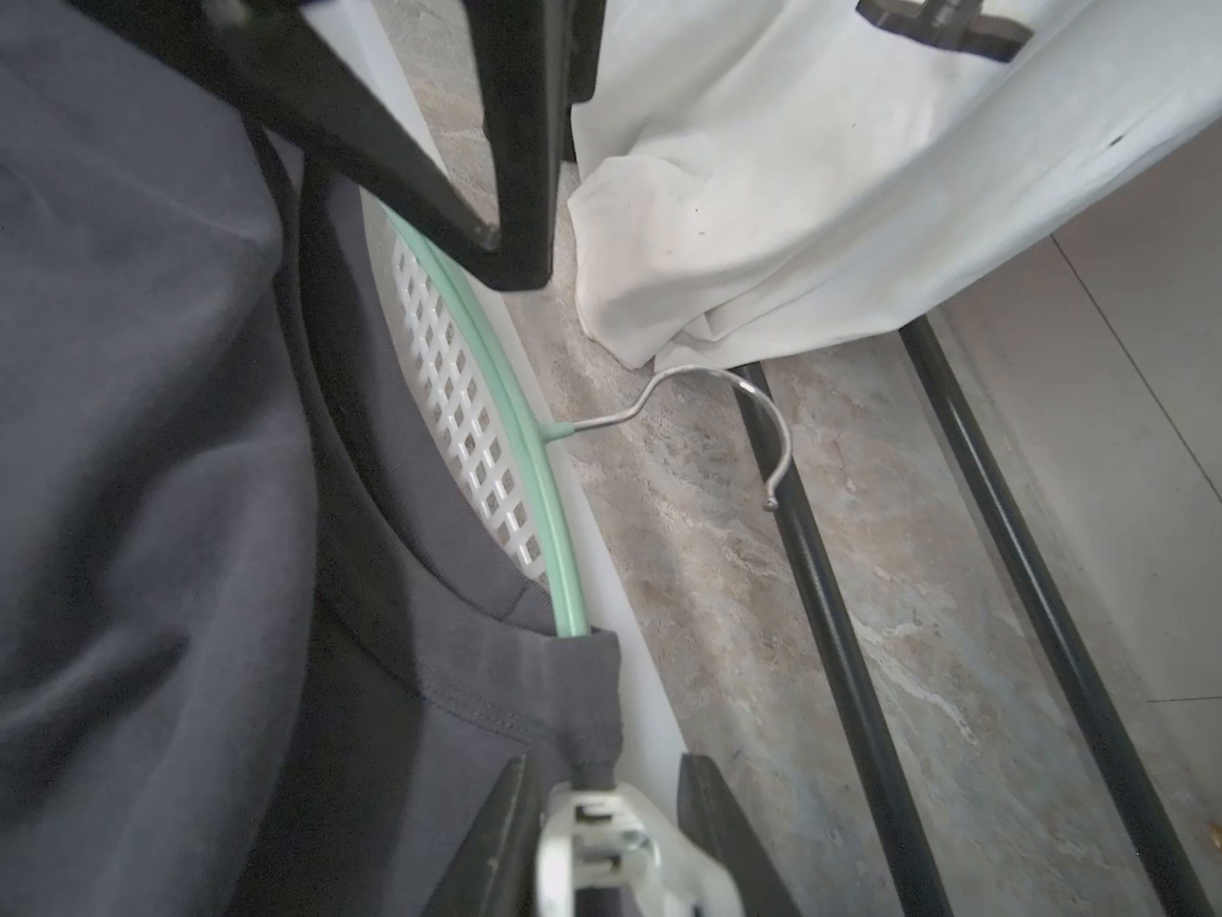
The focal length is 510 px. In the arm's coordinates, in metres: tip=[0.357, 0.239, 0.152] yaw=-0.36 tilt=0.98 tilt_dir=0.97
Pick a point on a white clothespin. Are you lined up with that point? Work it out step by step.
White clothespin: pixel (609, 841)
Going straight down, the gripper lands at: (610, 780)
Error right in the picture ~ -0.007 m
Error up in the picture ~ -0.008 m
Picture right, in the arm's axes = (cos(yaw), sin(yaw)) = (cos(-0.36), sin(-0.36)) = (0.936, -0.352)
Picture up, in the arm's axes = (-sin(yaw), cos(yaw)) = (0.352, 0.936)
Move = error right * picture right + error up * picture up = -0.007 * (0.936, -0.352) + (-0.008) * (0.352, 0.936) = (-0.009, -0.005) m
Goal = tip + move = (0.357, 0.239) + (-0.009, -0.005) = (0.348, 0.234) m
Distance to move = sqrt((-0.009)**2 + (-0.005)**2) = 0.010 m
Lined up (within 0.02 m)? 0.010 < 0.02, so yes
